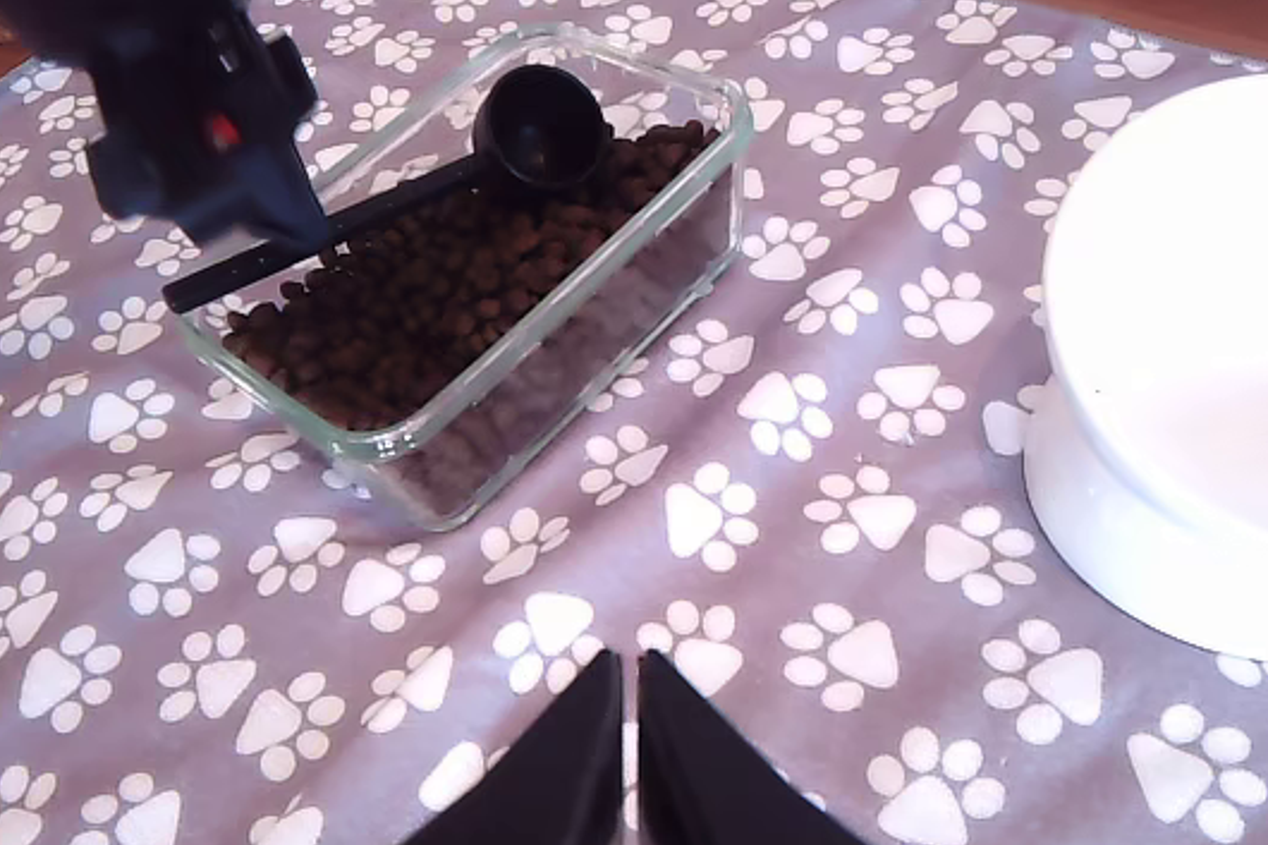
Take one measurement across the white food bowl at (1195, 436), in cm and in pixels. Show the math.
True span ≈ 14.3 cm
Edges: (1192, 92), (1192, 642)
Apparent span = 642 − 92 = 550 px
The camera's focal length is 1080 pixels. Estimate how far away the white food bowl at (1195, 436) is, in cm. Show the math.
Depth = focal length × true span / apparent span = 1080 × 14.3 / 550 = 28.1 cm
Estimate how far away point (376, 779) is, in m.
0.30
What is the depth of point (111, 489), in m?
0.39
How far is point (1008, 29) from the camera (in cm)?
45.7
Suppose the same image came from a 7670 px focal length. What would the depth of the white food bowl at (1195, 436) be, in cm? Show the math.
Depth = focal length × true span / apparent span = 7670 × 14.3 / 550 = 199.4 cm
